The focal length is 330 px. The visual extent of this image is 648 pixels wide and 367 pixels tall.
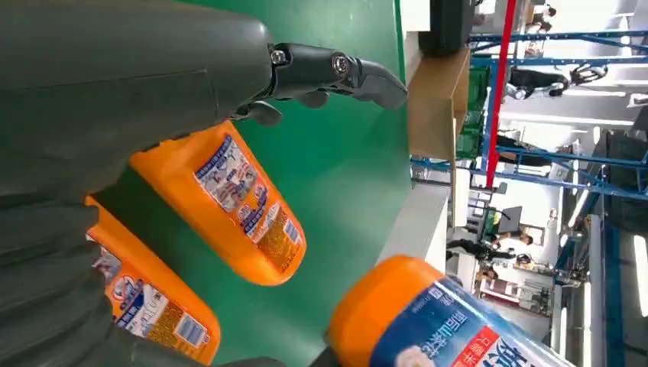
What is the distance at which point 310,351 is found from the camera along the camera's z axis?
0.56m

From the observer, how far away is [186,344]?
252 mm

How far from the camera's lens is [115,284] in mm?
203
